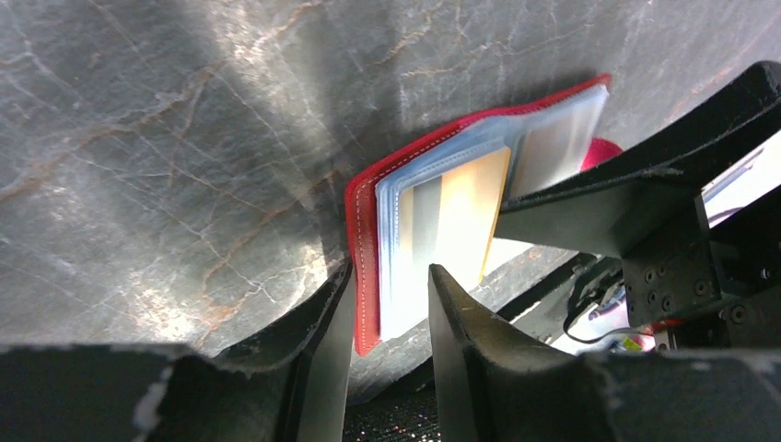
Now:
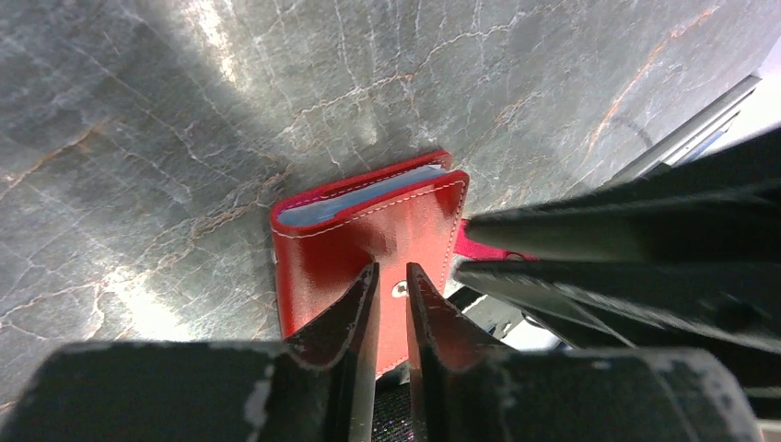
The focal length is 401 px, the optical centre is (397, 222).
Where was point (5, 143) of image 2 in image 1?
[300, 177]
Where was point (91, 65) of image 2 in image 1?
[347, 134]
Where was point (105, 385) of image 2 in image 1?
on the gripper
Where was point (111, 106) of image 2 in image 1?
[349, 155]
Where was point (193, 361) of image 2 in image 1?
on the gripper
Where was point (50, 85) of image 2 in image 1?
[328, 145]
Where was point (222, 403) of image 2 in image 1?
on the gripper
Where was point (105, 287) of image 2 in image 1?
[311, 269]
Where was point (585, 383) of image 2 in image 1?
on the gripper
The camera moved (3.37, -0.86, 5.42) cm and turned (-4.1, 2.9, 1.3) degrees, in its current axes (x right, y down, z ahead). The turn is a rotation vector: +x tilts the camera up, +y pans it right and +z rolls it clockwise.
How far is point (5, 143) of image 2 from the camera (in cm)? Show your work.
In image 1: (300, 177)
Lens distortion: small
Corrected for the turn = (300, 177) rotated by (4.1, -2.9, -1.3) degrees = (276, 149)
Parallax in x = 276 - 5 = 271 px
Pixels from centre = 276 - 397 = -121 px
Depth = (focal length * move right - pixels from centre * move ahead) / parallax = (401 * 3.37 - (-121) * 5.42) / 271 = (1351.37 - (-655.82)) / 271 = 2007.19 / 271 = 7.4 cm
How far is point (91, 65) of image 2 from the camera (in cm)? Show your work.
In image 1: (347, 134)
Lens distortion: small
Corrected for the turn = (347, 134) rotated by (4.1, -2.9, -1.3) degrees = (323, 104)
Parallax in x = 323 - 91 = 232 px
Pixels from centre = 323 - 397 = -74 px
Depth = (focal length * move right - pixels from centre * move ahead) / parallax = (401 * 3.37 - (-74) * 5.42) / 232 = (1351.37 - (-401.08)) / 232 = 1752.45 / 232 = 7.6 cm
